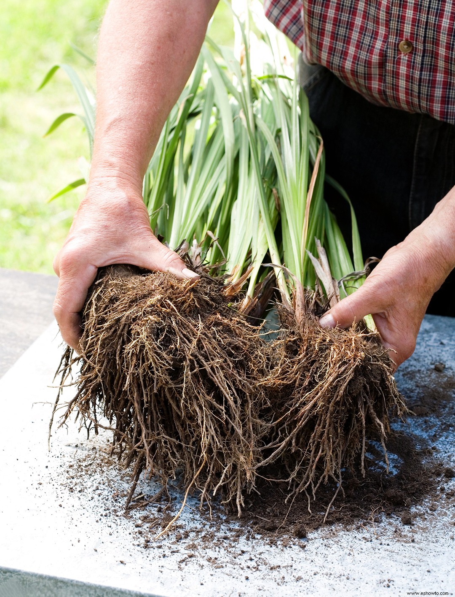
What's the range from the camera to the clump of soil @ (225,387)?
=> 83.0 centimeters
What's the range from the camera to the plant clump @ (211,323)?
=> 86.0 centimeters
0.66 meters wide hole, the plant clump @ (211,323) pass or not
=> yes
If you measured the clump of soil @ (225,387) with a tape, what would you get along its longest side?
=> 30.2 centimeters
